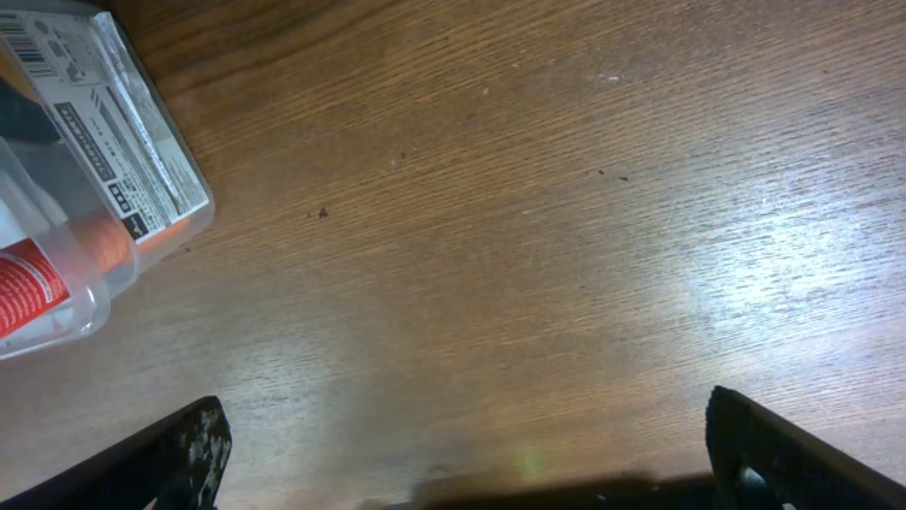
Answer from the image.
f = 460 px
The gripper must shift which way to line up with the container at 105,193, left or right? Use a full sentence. Aligning the TCP with the container at 105,193 requires a shift to the left.
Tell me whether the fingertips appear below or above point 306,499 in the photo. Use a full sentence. In the photo, the fingertips are above point 306,499.
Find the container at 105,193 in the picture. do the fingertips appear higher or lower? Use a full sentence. The fingertips are lower in the picture.
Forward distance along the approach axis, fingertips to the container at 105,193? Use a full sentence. The approach-axis offset between the TCP and the container at 105,193 is 3.9 in.
